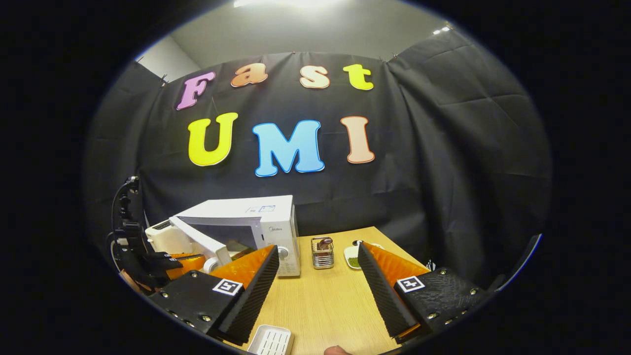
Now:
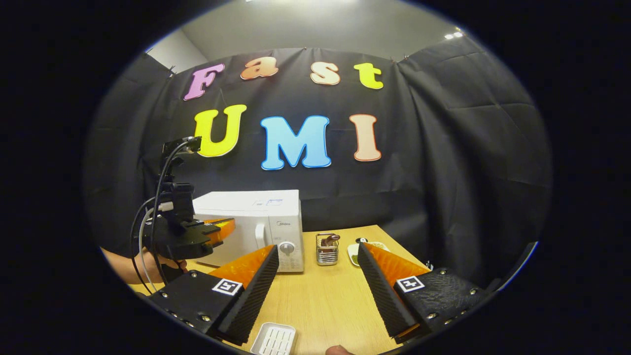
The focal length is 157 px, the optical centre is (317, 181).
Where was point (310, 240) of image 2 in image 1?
[306, 244]
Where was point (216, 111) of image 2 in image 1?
[208, 120]
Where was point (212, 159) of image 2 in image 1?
[206, 168]
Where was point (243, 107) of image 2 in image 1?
[235, 115]
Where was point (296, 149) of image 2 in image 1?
[288, 154]
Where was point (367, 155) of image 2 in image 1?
[360, 157]
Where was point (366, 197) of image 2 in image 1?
[361, 199]
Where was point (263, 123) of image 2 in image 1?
[255, 130]
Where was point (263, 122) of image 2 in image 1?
[255, 129]
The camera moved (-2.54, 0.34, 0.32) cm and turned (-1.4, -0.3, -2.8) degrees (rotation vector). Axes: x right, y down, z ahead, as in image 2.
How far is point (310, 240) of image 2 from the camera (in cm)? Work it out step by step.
Match in image 1: (306, 244)
Lens distortion: too large to triangulate
Depth ~ 65.1 cm
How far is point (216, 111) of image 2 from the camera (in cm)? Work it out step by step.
Match in image 1: (208, 120)
Lens distortion: too large to triangulate
Depth ~ 67.1 cm
